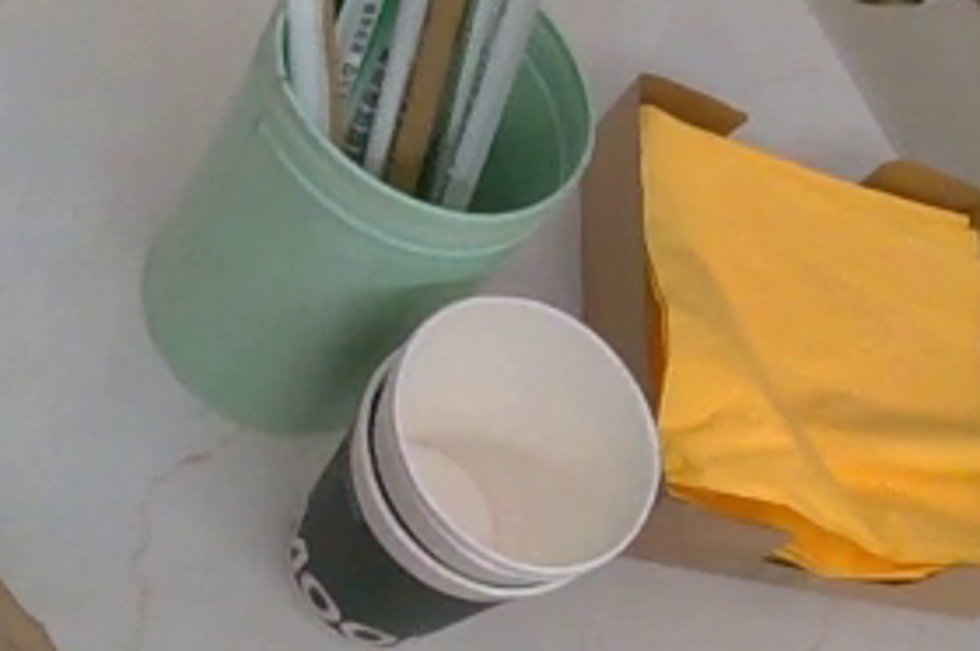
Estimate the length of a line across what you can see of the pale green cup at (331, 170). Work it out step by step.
Real size ≈ 9.1 cm
Edge pixels: (242, 82), (459, 295)
Size in the image = √((459 − 242)² + (295 − 82)²) = 304 px
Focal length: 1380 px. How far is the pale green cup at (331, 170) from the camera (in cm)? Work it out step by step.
Distance = focal length × real size / size in the image = 1380 × 9.1 / 304 = 41.3 cm
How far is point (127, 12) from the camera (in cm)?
56.0
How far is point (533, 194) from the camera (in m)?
0.46
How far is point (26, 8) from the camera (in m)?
0.54
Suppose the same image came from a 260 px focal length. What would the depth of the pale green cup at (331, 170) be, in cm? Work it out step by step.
Distance = focal length × real size / size in the image = 260 × 9.1 / 304 = 7.8 cm
